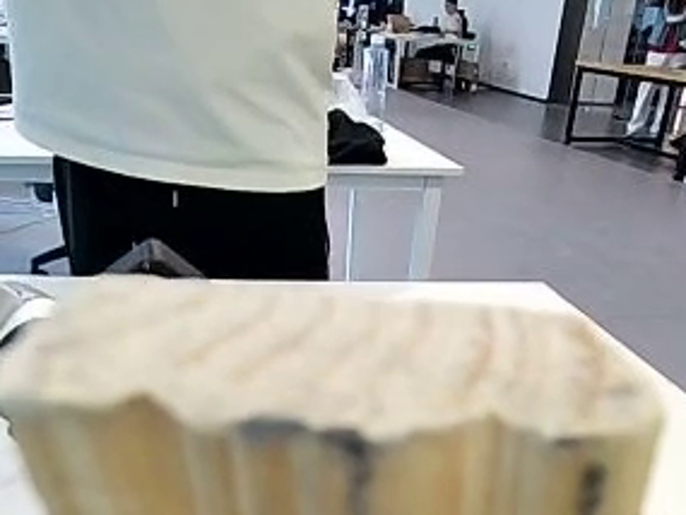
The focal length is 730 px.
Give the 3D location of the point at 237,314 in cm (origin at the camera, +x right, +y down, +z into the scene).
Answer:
(-1.0, 0.6, 7.3)

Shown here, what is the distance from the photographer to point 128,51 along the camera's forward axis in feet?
2.971

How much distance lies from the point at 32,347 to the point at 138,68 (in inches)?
35.09

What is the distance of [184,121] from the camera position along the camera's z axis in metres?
0.912

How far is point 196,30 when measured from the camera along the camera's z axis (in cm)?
89.7

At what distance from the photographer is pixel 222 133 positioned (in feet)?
3.004

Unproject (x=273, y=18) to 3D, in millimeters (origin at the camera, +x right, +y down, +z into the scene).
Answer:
(-76, -259, 908)

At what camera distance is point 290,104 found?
93.1cm

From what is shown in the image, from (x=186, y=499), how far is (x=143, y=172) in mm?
899

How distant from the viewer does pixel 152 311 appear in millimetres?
72

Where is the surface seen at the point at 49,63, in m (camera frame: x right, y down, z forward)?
(-0.334, -0.212, 0.934)

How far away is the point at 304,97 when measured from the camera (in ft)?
3.076

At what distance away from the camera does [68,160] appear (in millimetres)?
957

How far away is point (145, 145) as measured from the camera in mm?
919
